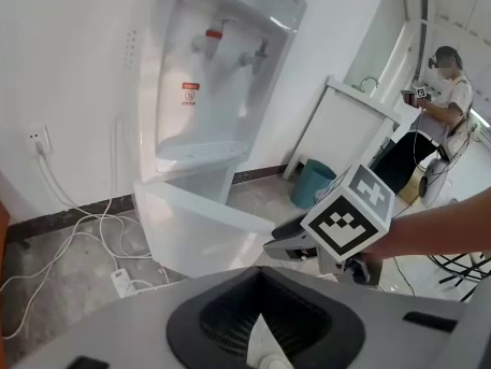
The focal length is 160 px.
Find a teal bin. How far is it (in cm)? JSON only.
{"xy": [317, 180], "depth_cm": 93.9}
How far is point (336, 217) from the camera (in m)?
0.15
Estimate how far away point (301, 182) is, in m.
1.03
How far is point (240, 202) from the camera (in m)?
0.94
